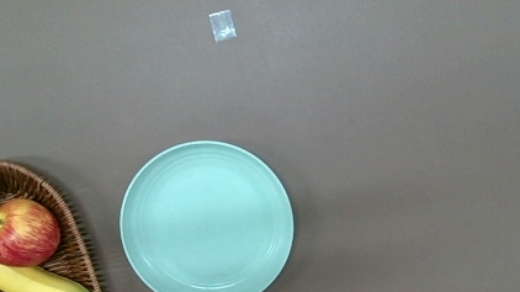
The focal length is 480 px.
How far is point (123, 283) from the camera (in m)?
0.585
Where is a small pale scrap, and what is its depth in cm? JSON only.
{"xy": [221, 25], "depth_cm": 52.6}
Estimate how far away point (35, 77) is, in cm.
53.8
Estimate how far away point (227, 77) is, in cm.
53.7
